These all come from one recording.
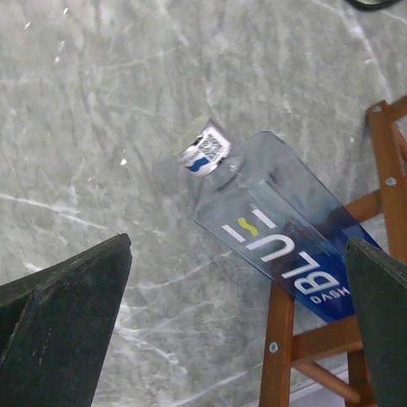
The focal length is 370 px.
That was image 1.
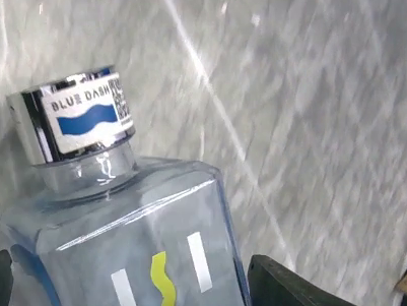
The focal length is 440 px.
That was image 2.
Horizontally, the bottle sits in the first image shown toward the right.
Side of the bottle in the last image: left.
